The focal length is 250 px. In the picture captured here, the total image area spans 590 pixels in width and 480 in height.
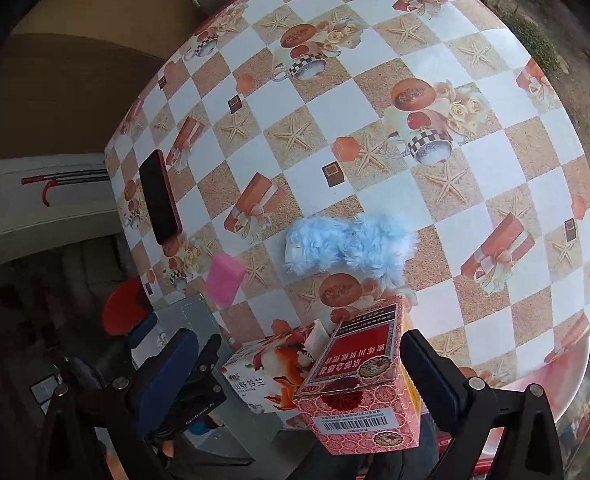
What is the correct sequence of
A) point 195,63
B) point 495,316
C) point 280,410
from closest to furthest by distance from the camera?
point 495,316, point 280,410, point 195,63

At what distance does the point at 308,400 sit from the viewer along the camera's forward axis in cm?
14.6

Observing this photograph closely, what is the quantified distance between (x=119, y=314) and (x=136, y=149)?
63.3cm

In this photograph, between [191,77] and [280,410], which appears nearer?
[280,410]

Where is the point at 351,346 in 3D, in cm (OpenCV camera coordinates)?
(4.8, 9.1, 19.2)

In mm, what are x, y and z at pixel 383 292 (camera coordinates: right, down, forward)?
(101, 59, 263)

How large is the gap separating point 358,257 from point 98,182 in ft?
4.115

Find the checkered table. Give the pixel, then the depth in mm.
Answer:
(474, 155), 199 mm

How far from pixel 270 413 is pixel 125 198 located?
521 millimetres

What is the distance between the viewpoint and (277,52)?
10.43 inches

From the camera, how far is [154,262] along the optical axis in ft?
1.386

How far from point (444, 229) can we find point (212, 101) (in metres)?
0.358

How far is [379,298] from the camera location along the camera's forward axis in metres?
0.266

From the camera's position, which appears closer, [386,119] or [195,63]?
[386,119]

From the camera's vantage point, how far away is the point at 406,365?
3.75 inches

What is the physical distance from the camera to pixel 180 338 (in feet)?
0.301

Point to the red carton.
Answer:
(359, 381)

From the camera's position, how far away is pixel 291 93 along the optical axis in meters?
0.269

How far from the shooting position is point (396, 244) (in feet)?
0.697
